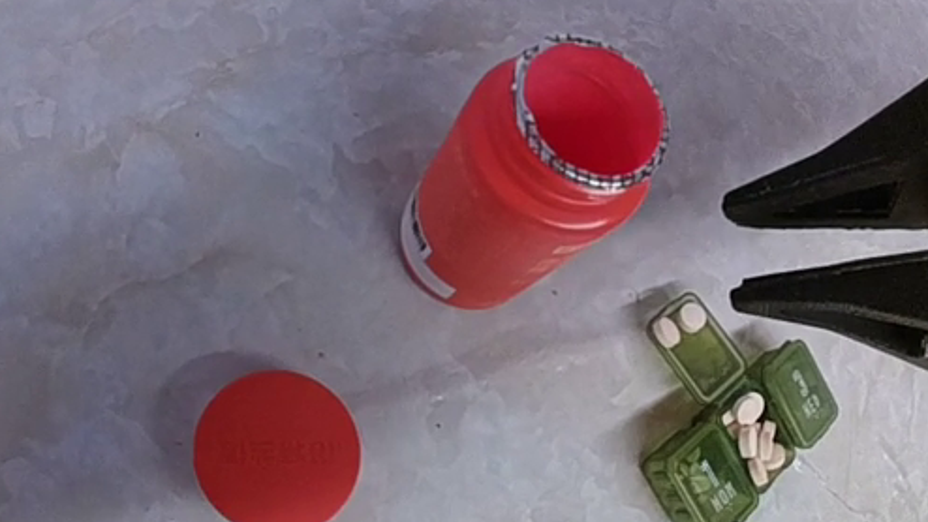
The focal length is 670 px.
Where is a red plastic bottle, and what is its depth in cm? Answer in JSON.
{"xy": [545, 164], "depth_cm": 14.4}
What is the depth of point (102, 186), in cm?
21.8
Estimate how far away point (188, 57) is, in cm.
24.1
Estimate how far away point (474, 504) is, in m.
0.217
